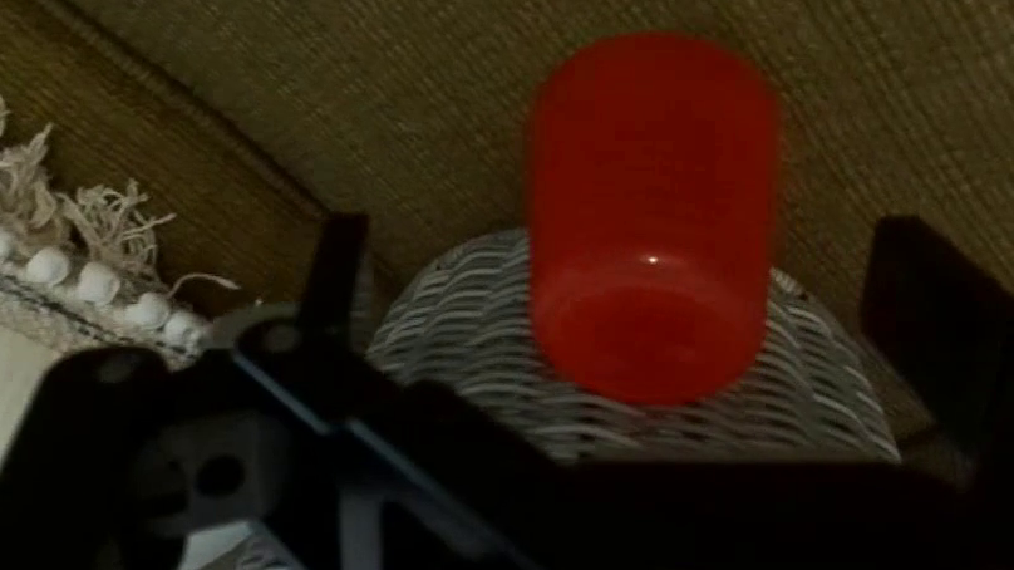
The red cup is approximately 6 centimetres in width.
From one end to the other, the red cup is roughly 10 centimetres.
